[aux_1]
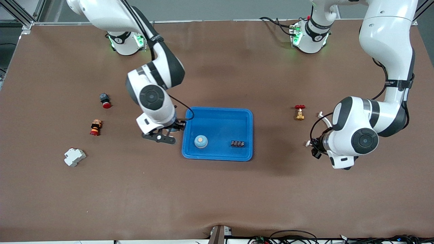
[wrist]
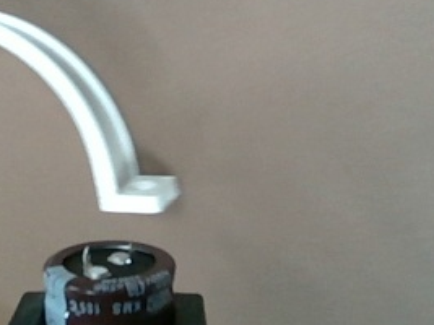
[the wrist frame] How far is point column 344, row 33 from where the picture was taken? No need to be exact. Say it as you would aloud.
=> two hundred forty-nine millimetres
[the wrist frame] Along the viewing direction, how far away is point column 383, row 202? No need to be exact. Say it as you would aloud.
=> two hundred sixty-seven millimetres
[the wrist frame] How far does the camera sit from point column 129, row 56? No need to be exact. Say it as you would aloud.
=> two hundred sixty-four millimetres
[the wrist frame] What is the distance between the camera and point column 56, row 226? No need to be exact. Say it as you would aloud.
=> two hundred ninety-three millimetres
